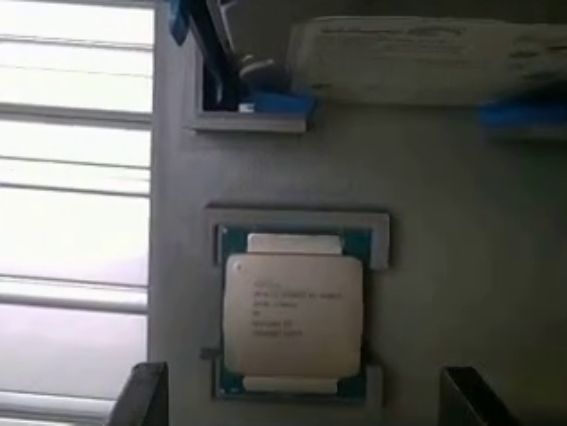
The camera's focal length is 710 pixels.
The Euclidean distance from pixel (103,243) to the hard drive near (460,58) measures 14.2cm.
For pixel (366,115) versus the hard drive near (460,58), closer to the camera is the hard drive near (460,58).
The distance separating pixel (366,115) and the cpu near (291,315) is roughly 6.7cm.
